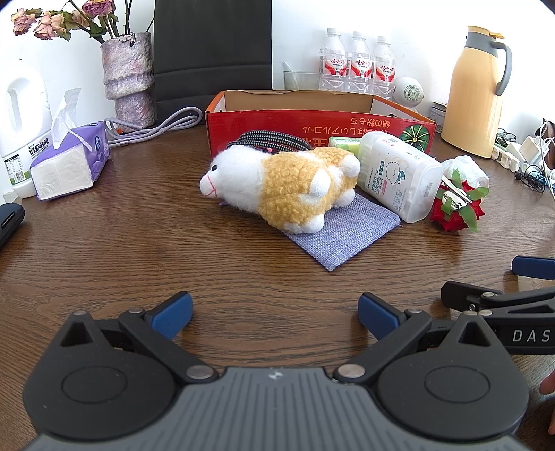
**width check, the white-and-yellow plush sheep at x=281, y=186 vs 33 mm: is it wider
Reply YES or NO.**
YES

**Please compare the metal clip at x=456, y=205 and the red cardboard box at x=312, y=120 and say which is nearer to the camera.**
The metal clip

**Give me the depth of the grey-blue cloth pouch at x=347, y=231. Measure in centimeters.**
20.6 cm

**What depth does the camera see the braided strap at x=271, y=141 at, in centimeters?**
23.3 cm

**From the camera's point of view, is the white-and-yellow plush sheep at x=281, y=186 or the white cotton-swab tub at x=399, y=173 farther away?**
The white cotton-swab tub

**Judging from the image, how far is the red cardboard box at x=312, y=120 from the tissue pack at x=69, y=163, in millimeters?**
322 mm

